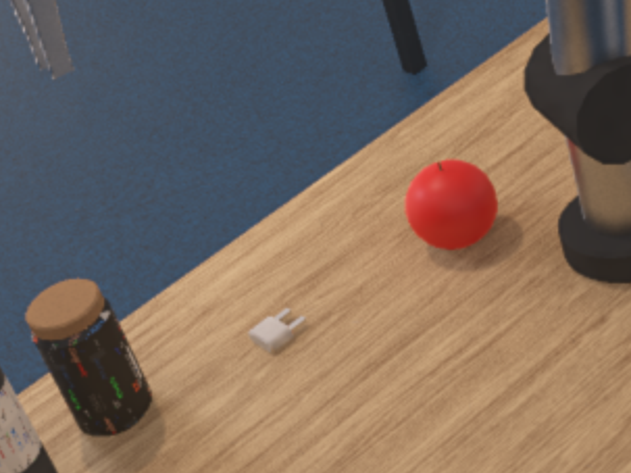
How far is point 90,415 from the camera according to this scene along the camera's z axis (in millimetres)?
1223

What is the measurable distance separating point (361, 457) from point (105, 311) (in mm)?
250

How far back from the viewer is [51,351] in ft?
3.883

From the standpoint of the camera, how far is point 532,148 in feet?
4.631

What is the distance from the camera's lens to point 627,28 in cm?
110.5

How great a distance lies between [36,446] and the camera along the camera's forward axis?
1.187 metres

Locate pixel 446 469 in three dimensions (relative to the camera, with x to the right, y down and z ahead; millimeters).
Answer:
(100, 179, 1094)

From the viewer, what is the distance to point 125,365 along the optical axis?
3.995 feet

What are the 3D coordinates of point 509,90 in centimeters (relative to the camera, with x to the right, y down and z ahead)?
(20.5, -15.5, 151.3)

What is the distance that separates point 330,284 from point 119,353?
0.732ft

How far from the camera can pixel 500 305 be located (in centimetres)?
123.2

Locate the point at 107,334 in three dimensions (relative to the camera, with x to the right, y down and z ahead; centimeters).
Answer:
(-17.6, 8.2, 119.3)

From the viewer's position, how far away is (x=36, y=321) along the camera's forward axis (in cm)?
118.3

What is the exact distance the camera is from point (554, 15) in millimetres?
1108
